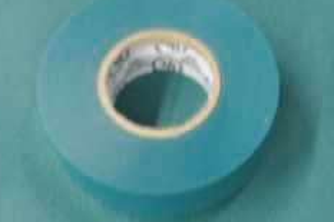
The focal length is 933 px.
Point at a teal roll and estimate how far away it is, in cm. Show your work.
Pixel: (233, 92)
Opposite edges: (37, 98), (278, 98)
Size in pixels = 278 - 37 = 241 px
Physical size ≈ 7.1 cm
Distance = focal length × physical size / size in pixels = 933 × 7.1 / 241 = 27.5 cm
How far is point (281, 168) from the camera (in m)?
0.290
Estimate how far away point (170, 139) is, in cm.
27.2
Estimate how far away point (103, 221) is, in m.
0.281
